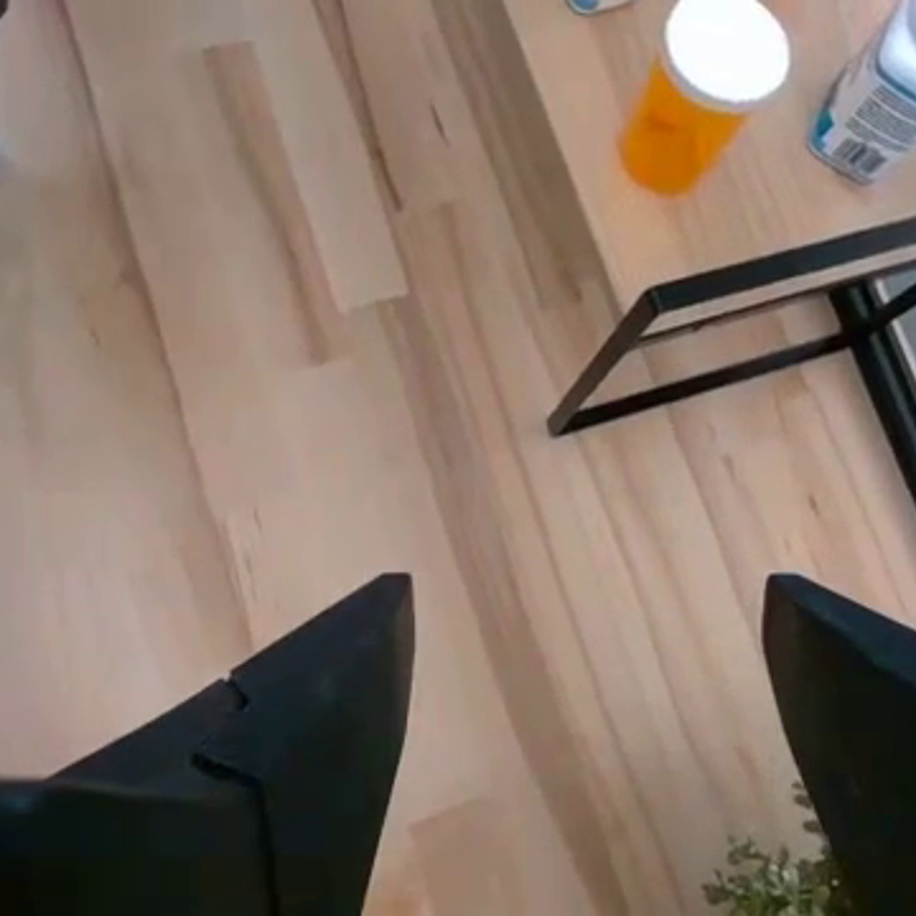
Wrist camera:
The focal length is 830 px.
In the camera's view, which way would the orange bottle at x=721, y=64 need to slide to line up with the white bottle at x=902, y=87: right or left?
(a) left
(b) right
b
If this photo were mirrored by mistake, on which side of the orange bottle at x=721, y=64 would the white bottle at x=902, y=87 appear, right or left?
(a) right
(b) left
b
